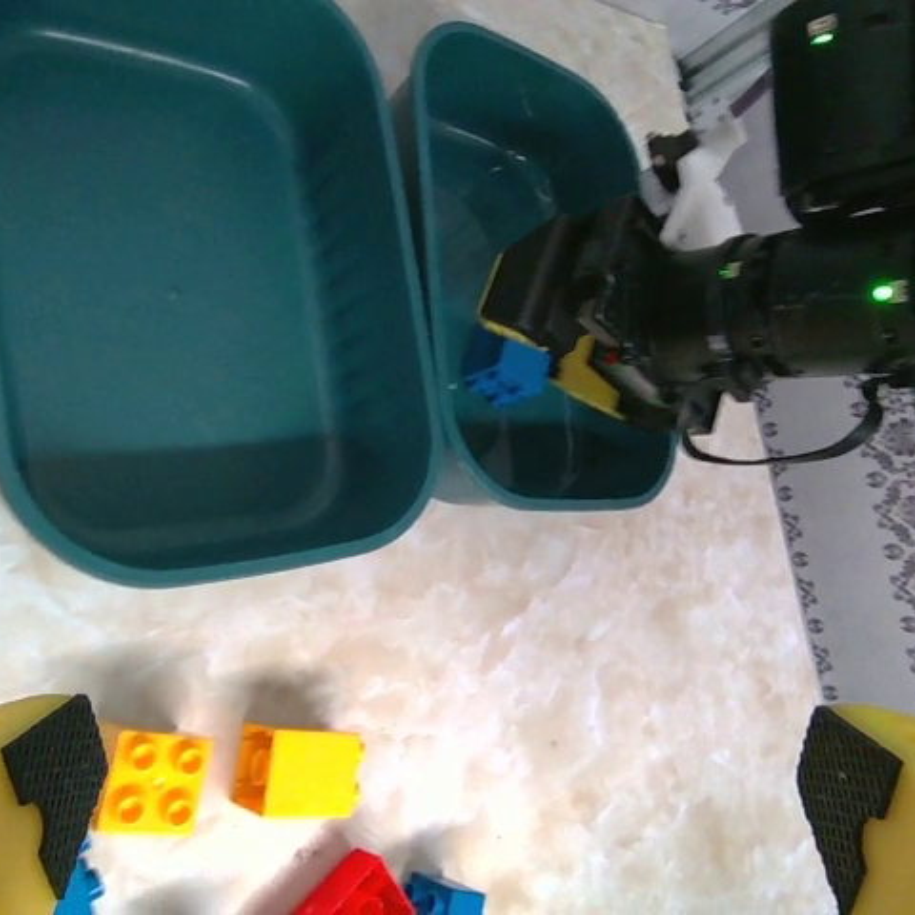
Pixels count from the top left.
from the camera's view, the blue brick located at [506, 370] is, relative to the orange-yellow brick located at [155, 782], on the right.
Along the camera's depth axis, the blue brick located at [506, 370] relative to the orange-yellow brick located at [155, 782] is farther.
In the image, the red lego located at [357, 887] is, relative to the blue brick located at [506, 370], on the left.
